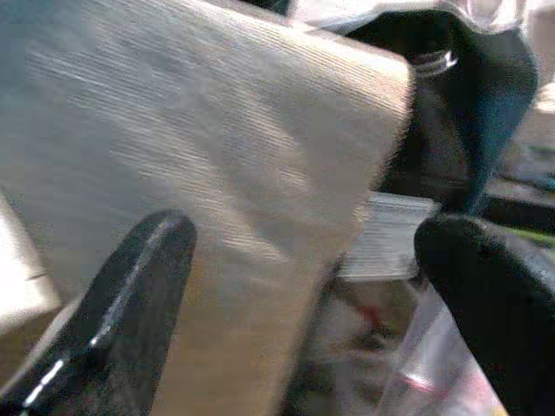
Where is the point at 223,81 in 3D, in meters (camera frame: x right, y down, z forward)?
(-0.021, -0.049, 0.134)

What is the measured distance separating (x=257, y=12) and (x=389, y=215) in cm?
13.2

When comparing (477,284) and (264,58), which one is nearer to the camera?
(477,284)

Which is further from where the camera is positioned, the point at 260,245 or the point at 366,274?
the point at 366,274

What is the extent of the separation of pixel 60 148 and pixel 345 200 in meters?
0.124

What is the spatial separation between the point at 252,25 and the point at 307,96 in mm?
35

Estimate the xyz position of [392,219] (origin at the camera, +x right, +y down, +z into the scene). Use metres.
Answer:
(0.069, 0.007, 0.213)

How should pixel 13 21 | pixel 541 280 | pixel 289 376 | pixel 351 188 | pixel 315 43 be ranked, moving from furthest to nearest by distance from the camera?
1. pixel 289 376
2. pixel 351 188
3. pixel 315 43
4. pixel 13 21
5. pixel 541 280

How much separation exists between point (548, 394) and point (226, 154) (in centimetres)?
12.0

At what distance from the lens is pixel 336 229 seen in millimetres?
181

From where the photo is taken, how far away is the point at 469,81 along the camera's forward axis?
219mm

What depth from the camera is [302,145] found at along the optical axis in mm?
153

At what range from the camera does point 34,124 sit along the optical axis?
0.404ft

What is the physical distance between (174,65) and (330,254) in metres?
0.118

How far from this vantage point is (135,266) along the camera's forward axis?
0.066 meters

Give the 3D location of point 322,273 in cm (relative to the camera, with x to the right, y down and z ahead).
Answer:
(2.4, 3.6, 19.2)

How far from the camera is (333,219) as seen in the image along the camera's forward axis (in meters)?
0.178

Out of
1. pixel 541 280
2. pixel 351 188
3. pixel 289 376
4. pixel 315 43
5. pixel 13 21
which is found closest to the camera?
pixel 541 280

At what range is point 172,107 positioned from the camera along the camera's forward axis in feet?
0.432

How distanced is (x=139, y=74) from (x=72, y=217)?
0.199 feet

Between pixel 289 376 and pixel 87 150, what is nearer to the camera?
pixel 87 150

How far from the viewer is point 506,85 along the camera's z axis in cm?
20.8

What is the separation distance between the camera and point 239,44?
0.132m
